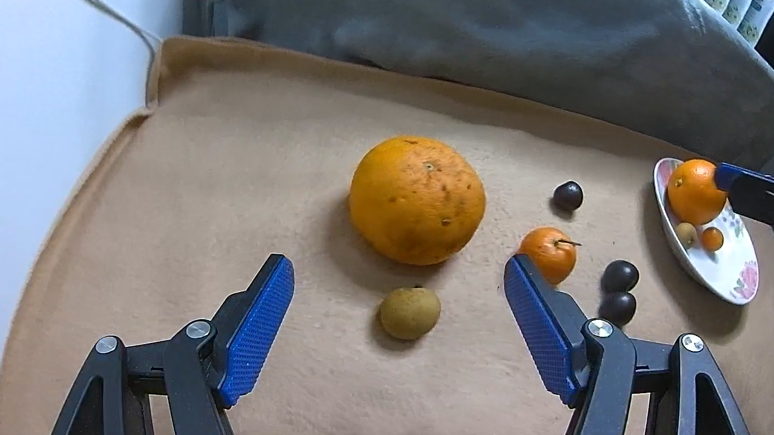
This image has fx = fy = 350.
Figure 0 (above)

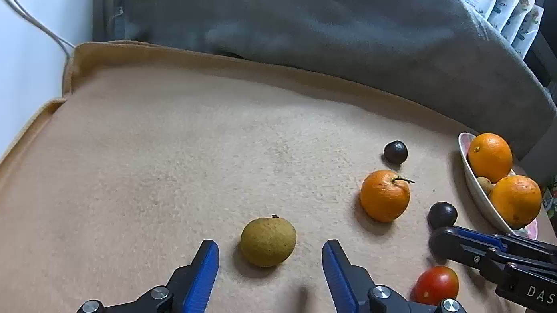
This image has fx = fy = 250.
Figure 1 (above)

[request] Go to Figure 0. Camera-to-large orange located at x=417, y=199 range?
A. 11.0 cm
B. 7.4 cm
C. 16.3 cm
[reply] C
